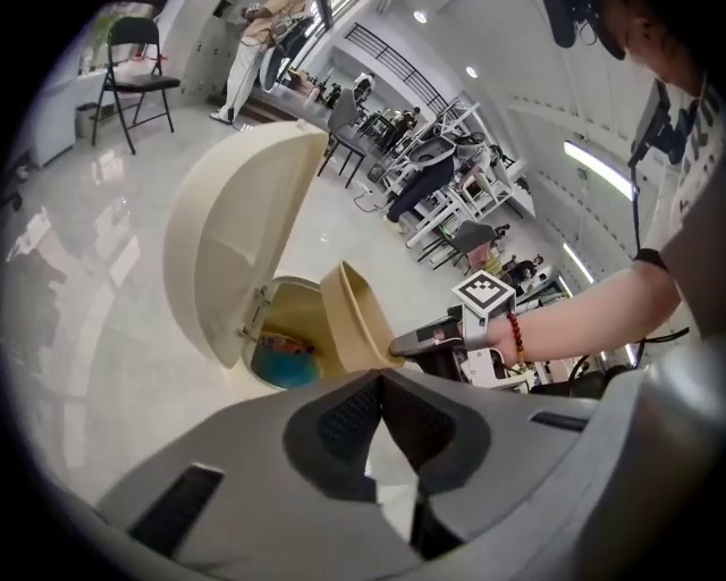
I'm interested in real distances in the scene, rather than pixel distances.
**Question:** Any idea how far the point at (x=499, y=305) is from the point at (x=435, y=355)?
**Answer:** 0.4 ft

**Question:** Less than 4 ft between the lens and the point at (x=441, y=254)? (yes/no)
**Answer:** no

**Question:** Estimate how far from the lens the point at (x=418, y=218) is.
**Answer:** 9.6 ft

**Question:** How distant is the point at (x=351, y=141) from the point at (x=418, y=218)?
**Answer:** 6.2 ft

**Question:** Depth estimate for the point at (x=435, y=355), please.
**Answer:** 0.7 ft

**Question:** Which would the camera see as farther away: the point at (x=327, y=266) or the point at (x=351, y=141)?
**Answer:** the point at (x=351, y=141)

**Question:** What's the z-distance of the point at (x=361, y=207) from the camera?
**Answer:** 5.4 ft

